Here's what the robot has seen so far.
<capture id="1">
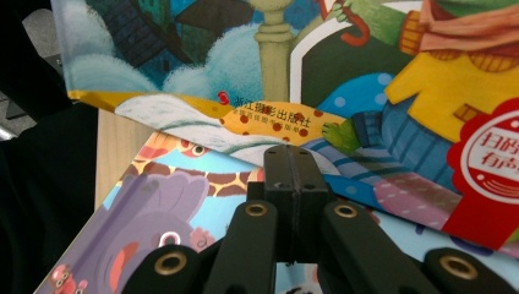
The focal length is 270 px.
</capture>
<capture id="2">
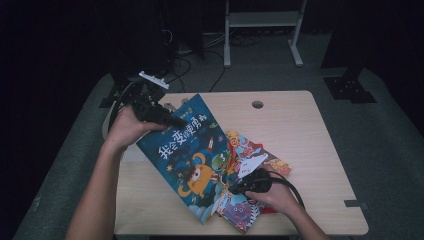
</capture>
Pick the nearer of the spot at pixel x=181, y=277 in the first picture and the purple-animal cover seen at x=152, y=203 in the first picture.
The spot at pixel x=181, y=277 in the first picture.

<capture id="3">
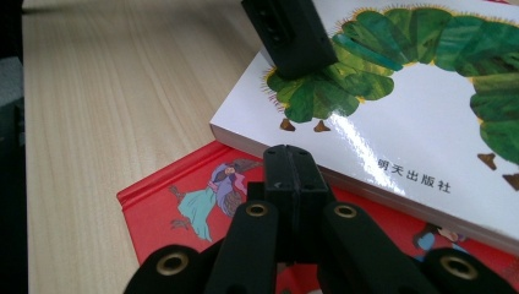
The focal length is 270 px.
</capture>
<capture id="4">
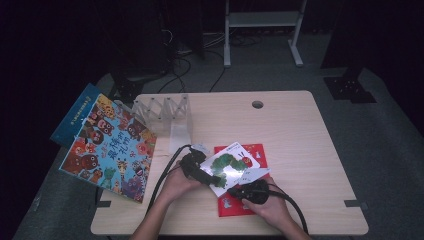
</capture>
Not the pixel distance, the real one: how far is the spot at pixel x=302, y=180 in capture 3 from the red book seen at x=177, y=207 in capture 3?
6.4cm.

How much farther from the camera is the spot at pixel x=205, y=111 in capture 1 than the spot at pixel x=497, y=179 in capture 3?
3.1cm.

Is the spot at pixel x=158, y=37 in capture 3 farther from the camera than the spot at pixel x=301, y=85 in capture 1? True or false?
True.

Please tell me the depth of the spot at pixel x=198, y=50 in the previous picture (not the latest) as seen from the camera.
18.1cm.

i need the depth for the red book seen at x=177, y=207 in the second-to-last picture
11.3cm.

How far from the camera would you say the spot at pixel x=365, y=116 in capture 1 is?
10.1cm.

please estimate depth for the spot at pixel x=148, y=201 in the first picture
11.6cm.

